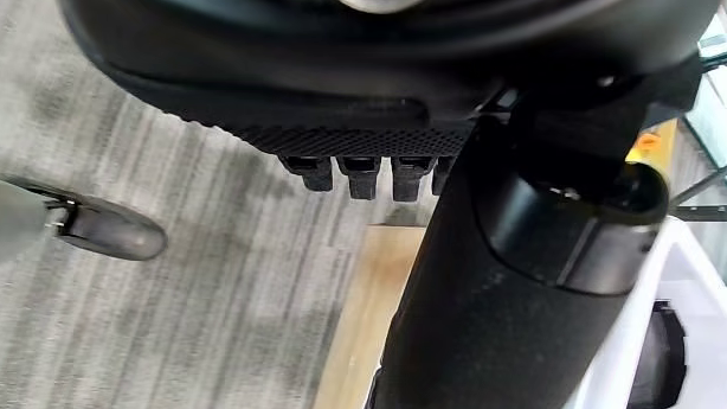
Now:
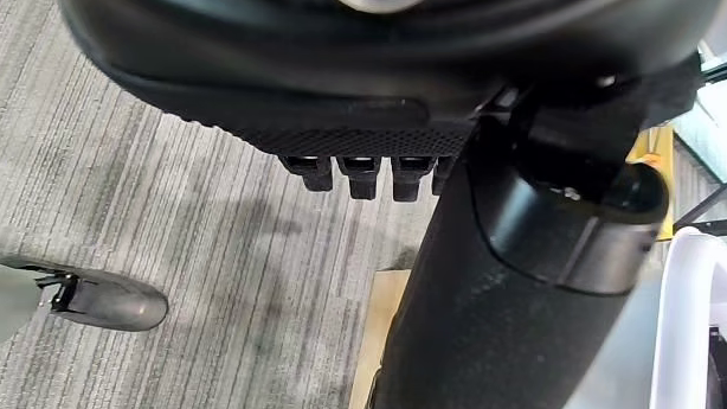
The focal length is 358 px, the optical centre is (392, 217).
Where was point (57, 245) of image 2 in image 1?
[59, 171]
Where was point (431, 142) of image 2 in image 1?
on the gripper
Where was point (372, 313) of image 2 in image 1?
[361, 264]
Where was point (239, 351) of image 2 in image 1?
[232, 288]
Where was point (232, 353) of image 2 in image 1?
[225, 290]
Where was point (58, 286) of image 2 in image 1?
[63, 210]
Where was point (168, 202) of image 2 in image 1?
[168, 137]
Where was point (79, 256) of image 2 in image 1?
[81, 183]
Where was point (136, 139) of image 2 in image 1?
hidden
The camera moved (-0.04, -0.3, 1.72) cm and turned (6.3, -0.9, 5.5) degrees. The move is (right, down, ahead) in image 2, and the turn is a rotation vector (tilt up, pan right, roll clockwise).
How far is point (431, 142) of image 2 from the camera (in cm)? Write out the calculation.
Match in image 1: it moves with the camera, so can't triangulate
Depth by eye ≈ 9.7 cm
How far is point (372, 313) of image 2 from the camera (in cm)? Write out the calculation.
Match in image 1: (361, 264)
Lens distortion: small
With the camera's turn undone = (361, 264) rotated by (-6.3, 0.9, -5.5) degrees = (373, 307)
Parallax in y = 307 − 313 = -6 px, too small to triangulate
Depth by eye ≈ 61.9 cm
